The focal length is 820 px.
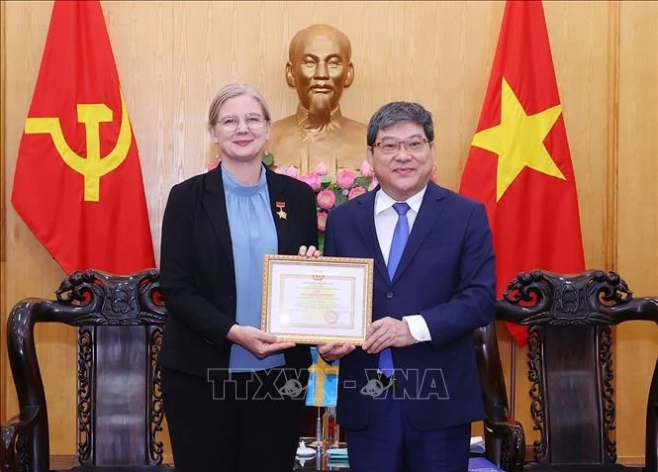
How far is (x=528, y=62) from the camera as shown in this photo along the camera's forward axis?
13.1 ft

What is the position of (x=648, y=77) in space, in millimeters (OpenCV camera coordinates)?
(1603, -794, 4125)

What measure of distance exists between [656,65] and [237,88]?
9.07 feet

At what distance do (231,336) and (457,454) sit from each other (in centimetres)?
63

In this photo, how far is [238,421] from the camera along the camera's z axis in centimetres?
214

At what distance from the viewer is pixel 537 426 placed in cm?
259

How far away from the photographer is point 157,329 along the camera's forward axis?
2.61 m

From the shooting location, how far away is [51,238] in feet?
12.7

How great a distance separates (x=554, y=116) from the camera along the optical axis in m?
3.92

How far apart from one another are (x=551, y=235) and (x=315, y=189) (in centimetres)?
129

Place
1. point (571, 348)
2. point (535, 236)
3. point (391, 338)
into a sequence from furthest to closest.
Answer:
1. point (535, 236)
2. point (571, 348)
3. point (391, 338)

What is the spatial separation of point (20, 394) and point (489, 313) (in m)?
1.41

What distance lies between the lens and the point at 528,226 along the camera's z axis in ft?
12.9

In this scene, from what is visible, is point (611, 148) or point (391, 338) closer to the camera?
point (391, 338)

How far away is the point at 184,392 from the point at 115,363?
577mm

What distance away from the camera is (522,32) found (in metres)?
3.97

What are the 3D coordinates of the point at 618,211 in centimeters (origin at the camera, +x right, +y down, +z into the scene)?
(147, -13, 417)

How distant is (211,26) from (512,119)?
5.15 feet

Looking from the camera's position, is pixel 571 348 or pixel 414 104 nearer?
pixel 414 104

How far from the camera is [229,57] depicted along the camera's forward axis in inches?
164

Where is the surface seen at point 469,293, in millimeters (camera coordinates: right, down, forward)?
(343, 140, 2008)

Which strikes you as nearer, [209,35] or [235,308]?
[235,308]

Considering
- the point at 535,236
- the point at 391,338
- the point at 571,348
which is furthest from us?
the point at 535,236
